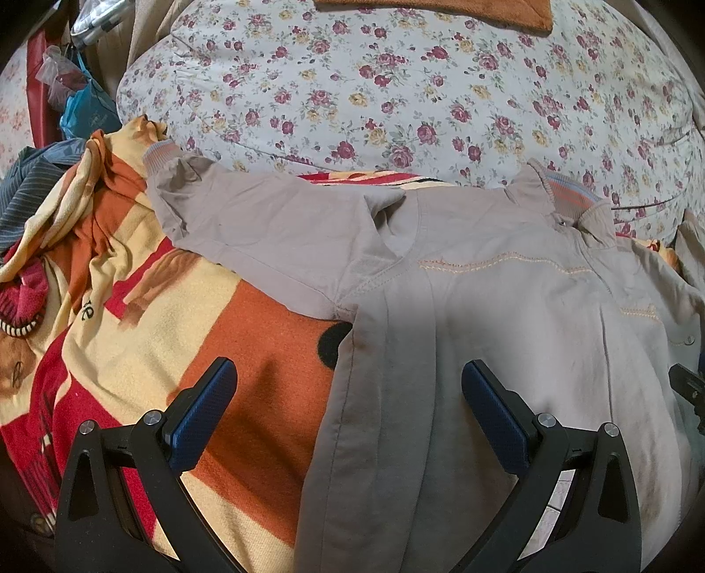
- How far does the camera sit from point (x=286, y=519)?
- Depth: 8.8 centimeters.
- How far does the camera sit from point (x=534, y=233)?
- Depth: 22.1 centimeters.
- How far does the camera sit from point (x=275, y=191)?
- Depth: 25.6 centimeters.
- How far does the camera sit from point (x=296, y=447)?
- Depth: 11.2 centimeters.
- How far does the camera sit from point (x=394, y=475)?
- Depth: 9.0 centimeters.
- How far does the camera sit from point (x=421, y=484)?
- Depth: 8.5 centimeters.
